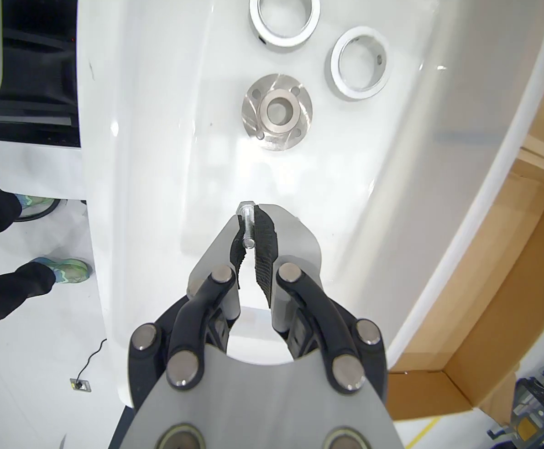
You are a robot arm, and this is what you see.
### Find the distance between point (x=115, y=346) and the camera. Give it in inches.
10.3

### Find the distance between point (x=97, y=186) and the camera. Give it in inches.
7.3

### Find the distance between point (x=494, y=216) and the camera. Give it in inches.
9.3

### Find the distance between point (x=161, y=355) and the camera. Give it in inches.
2.6

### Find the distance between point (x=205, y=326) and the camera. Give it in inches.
2.8

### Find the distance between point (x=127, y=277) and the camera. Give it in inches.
8.8

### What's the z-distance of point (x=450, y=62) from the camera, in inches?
6.1

